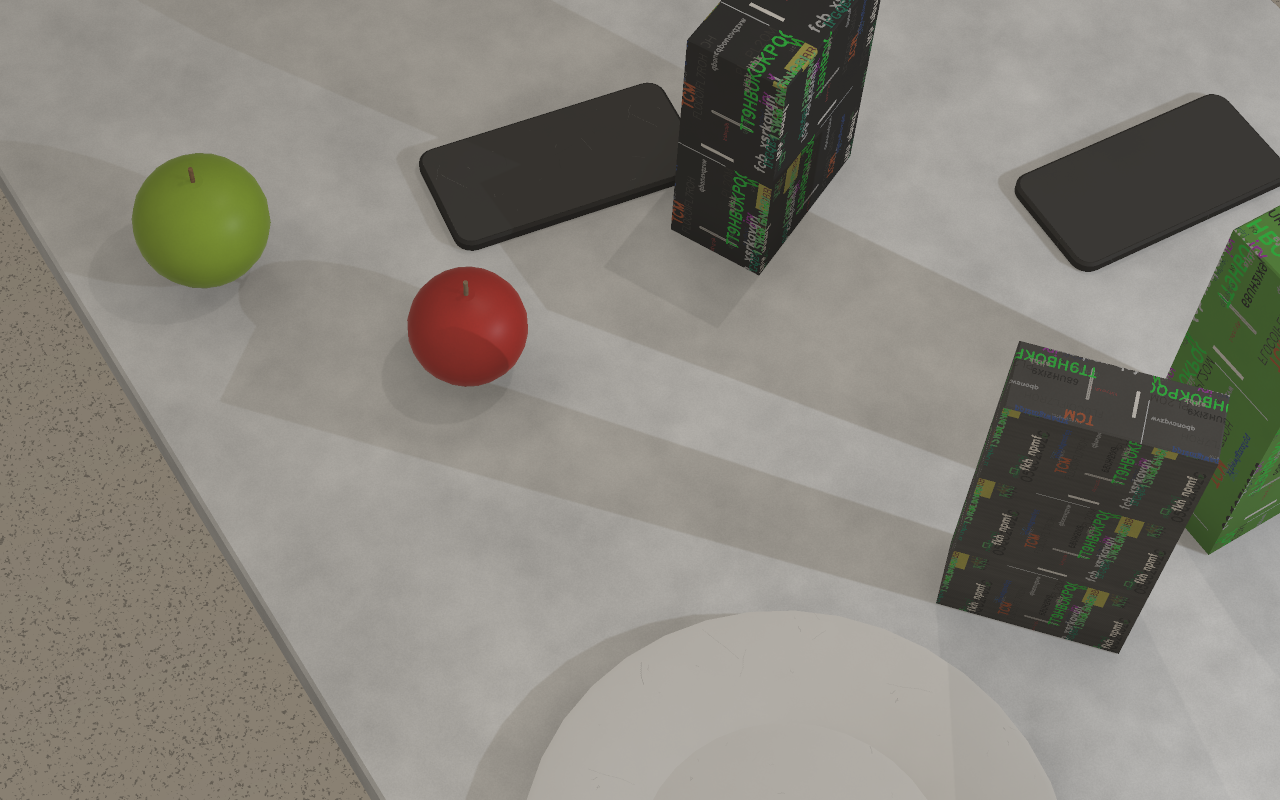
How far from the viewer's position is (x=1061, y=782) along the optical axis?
993mm

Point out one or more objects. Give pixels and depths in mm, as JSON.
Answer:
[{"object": "phone", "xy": [1149, 182], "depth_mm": 1188}]

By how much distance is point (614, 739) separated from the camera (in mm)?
983

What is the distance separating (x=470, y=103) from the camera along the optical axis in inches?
47.64

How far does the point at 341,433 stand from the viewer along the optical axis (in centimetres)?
108.4

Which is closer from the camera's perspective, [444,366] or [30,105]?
[444,366]

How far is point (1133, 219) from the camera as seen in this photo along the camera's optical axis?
1172 mm

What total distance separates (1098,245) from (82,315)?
562 mm

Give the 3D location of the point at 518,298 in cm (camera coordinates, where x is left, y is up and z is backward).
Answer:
(6.3, 5.3, -108.2)

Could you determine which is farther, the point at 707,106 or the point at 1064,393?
the point at 707,106

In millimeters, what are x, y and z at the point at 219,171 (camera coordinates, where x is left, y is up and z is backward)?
(221, 120, -1093)

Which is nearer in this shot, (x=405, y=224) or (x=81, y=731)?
(x=405, y=224)

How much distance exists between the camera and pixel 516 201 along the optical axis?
45.73 inches

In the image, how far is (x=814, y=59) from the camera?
1038 mm

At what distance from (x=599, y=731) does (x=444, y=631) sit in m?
0.097

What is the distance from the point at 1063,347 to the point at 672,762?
0.329m

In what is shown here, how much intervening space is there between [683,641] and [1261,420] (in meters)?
0.292

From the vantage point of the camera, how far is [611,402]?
1101 millimetres
